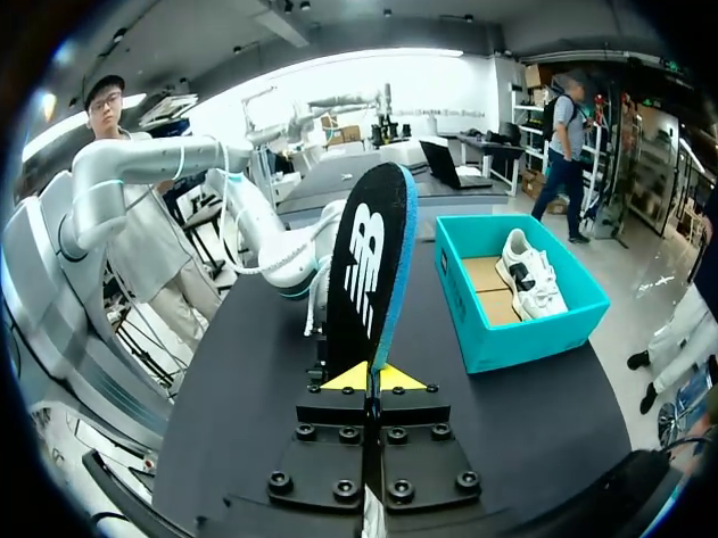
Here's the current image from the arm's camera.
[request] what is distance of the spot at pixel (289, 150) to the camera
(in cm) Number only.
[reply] 381.7
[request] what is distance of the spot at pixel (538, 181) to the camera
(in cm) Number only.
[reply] 251.5
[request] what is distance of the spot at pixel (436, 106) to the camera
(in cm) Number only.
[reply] 326.3
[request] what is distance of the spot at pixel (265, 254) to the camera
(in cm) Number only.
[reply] 39.3
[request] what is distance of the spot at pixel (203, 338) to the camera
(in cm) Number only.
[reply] 55.2
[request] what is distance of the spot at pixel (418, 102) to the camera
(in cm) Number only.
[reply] 326.9
